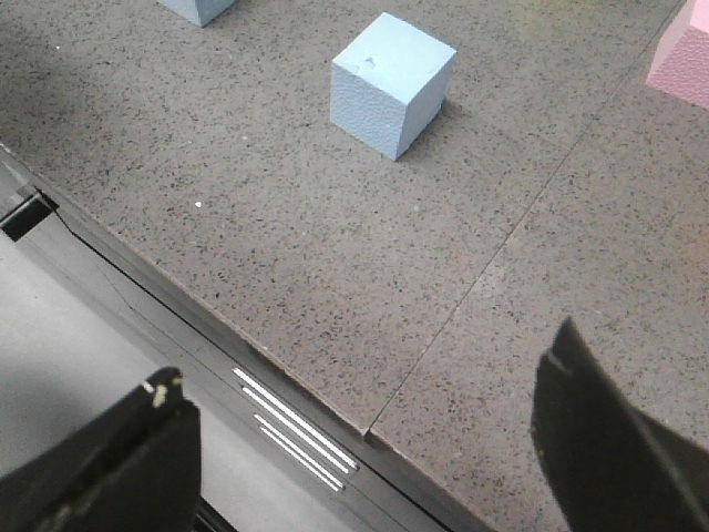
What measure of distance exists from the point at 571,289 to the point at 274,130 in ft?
0.764

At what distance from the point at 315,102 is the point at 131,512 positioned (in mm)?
362

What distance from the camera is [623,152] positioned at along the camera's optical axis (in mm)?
412

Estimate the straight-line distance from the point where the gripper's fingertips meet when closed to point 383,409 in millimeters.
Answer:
204

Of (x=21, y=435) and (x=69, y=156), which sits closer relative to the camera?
(x=69, y=156)

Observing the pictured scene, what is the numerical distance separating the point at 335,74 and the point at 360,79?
0.021 m

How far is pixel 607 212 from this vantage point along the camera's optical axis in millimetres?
386

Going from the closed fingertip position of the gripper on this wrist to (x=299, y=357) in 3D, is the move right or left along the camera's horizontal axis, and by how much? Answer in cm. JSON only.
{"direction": "left", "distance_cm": 3.3}

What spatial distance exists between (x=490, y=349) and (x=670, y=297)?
0.130m

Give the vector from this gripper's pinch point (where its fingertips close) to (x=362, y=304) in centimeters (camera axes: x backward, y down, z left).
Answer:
(-22.4, 0.0, -0.4)

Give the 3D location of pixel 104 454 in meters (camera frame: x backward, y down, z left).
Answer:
(-0.081, 0.030, 0.036)

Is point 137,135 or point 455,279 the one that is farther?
point 137,135

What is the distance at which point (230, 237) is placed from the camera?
35.6 cm

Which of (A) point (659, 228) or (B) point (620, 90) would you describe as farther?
(B) point (620, 90)

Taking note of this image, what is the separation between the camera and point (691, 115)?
435mm

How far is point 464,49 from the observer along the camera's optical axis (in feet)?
1.483

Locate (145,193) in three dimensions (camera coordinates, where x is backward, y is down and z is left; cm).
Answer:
(-36.7, -4.0, 13.7)

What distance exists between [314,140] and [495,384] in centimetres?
20.9

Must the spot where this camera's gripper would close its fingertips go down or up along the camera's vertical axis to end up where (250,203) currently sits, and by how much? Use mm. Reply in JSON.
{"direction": "up", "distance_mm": 66}

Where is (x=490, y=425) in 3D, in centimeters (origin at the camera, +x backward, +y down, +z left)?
(-31.2, 9.8, -7.9)

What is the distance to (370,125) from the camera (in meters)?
0.379

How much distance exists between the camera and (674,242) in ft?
1.242

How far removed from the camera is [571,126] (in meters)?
0.421

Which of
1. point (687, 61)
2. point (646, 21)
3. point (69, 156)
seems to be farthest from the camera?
point (646, 21)

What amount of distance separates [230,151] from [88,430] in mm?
320

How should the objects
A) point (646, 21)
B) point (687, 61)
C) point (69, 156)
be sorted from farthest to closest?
point (646, 21)
point (687, 61)
point (69, 156)

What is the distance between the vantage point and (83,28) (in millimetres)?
432
